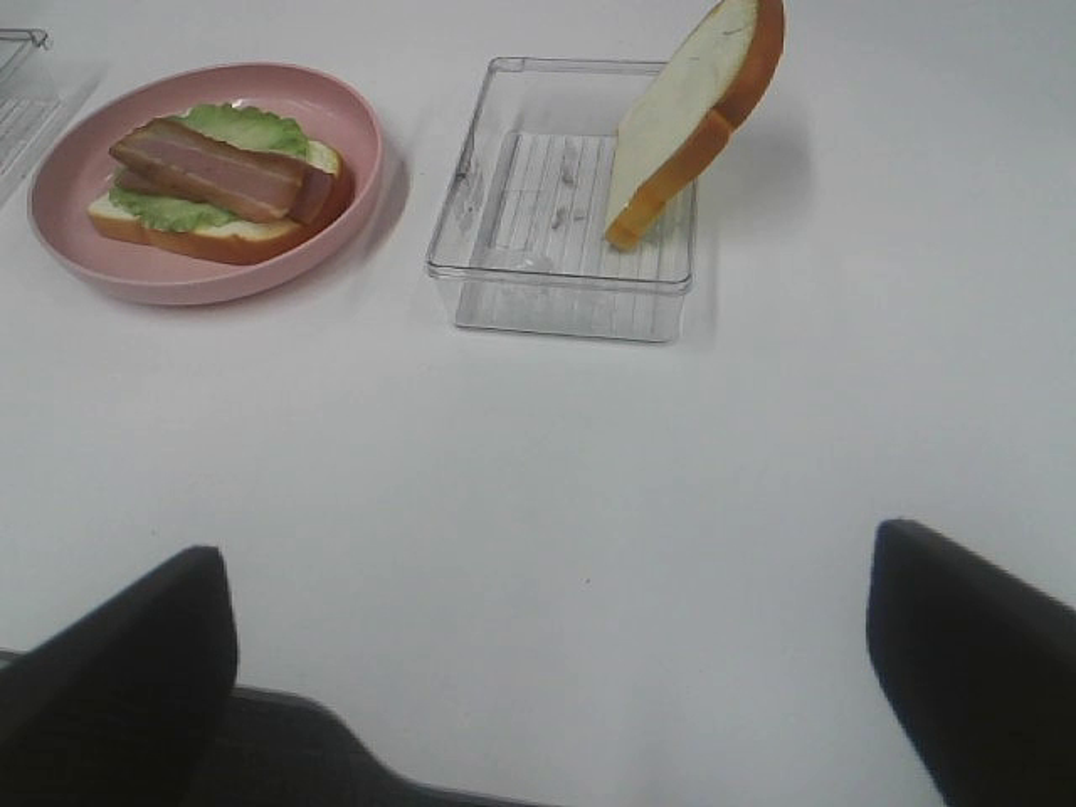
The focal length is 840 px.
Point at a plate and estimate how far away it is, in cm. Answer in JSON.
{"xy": [137, 273], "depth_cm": 47.9}
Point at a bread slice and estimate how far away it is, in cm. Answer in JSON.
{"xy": [675, 130], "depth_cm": 43.5}
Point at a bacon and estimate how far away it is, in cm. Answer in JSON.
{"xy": [263, 185], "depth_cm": 47.0}
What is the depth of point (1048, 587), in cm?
34.5
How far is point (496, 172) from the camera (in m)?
0.53
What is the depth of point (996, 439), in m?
0.39
